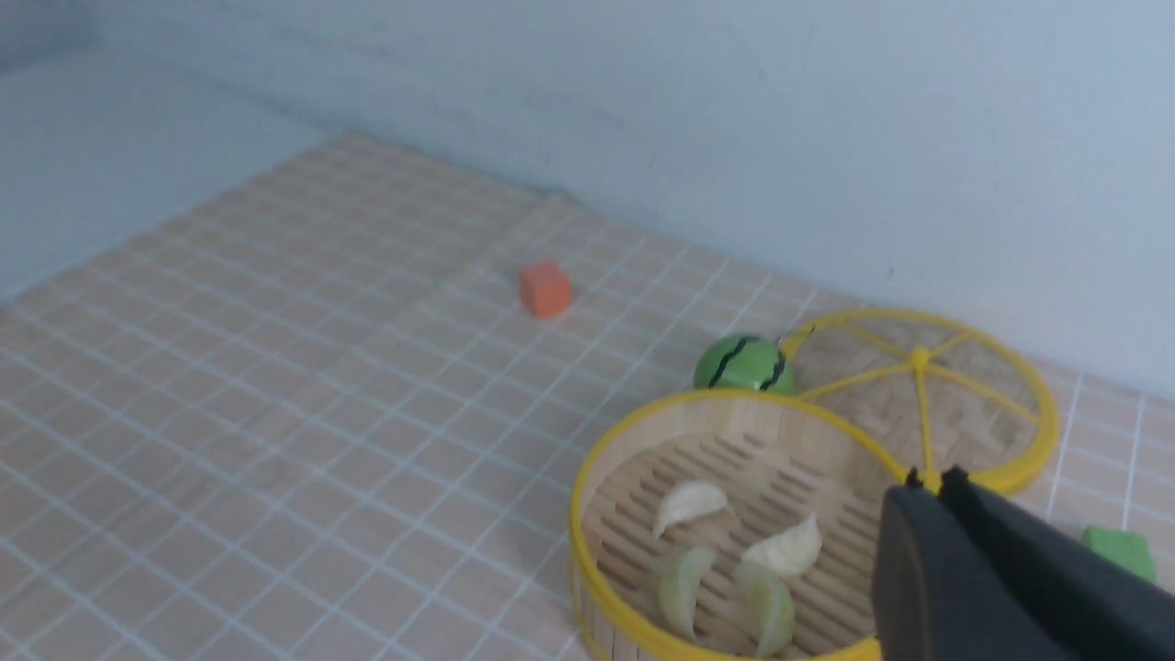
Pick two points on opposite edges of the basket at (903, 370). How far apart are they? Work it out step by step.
Actual size: about 21.9 cm
Edge pixels: (825, 316), (1041, 469)
Size in the image = sqrt((1041 - 825)^2 + (469 - 316)^2) = 265 px
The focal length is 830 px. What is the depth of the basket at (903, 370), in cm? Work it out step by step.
Depth = focal length * actual size / size in the image = 830 * 21.9 / 265 = 68.6 cm
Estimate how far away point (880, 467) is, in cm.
56.2
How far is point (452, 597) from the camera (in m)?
0.551
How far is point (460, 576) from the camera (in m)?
0.565
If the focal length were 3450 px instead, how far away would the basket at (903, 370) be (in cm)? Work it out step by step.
Depth = focal length * actual size / size in the image = 3450 * 21.9 / 265 = 285.1 cm
